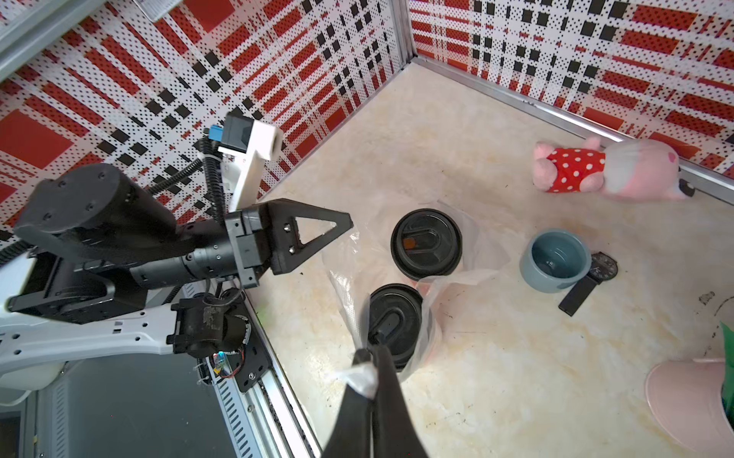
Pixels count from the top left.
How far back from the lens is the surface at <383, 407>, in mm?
I'd say 68 mm.
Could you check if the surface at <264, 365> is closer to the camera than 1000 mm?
yes
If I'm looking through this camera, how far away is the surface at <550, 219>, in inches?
That's 17.9 in.
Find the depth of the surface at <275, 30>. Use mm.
About 540 mm.
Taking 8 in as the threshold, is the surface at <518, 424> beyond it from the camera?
yes
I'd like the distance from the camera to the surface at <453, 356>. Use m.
It's about 0.414 m away.
